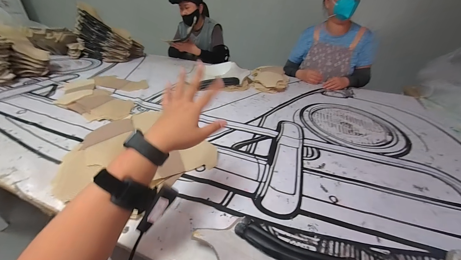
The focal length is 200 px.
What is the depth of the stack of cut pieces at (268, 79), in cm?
111.9
